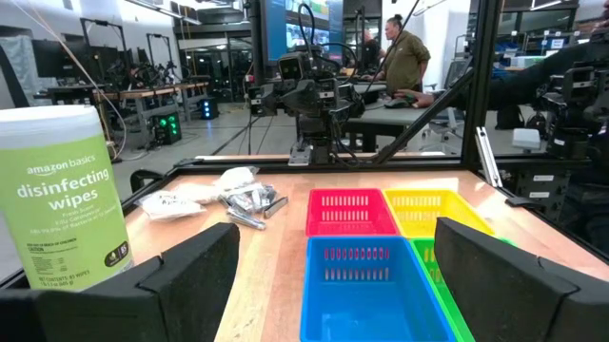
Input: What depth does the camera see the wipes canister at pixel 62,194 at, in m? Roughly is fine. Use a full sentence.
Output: Along the camera's viewing axis, the wipes canister at pixel 62,194 is 0.32 m out.
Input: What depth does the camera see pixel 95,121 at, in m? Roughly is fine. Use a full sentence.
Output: Along the camera's viewing axis, pixel 95,121 is 0.35 m out.
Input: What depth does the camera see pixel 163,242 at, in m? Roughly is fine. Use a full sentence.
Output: Along the camera's viewing axis, pixel 163,242 is 0.49 m out.
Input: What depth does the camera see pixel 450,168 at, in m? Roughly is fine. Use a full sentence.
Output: Along the camera's viewing axis, pixel 450,168 is 0.78 m out.
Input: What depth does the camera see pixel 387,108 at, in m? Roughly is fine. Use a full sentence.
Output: Along the camera's viewing axis, pixel 387,108 is 1.36 m out.
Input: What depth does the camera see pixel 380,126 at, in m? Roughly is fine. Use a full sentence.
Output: Along the camera's viewing axis, pixel 380,126 is 1.20 m out.
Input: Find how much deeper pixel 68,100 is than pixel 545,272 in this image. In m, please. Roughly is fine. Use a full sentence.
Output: The depth gap between pixel 545,272 and the farther pixel 68,100 is 3.15 m.
